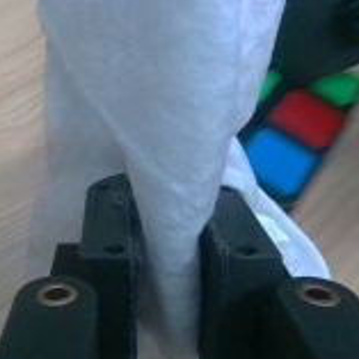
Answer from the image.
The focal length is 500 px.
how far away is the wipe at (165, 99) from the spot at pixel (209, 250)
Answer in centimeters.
Somewhere around 2.1 centimeters.
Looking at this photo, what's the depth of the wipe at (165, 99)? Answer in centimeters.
Somewhere near 5.8 centimeters.
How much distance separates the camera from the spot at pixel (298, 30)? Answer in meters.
Roughly 0.122 meters from the viewpoint.
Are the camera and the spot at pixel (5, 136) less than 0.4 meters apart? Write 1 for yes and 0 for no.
1
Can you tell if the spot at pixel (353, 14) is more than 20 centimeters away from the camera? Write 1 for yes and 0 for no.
0
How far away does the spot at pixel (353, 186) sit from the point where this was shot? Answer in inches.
The camera is 7.8 inches from the spot at pixel (353, 186).
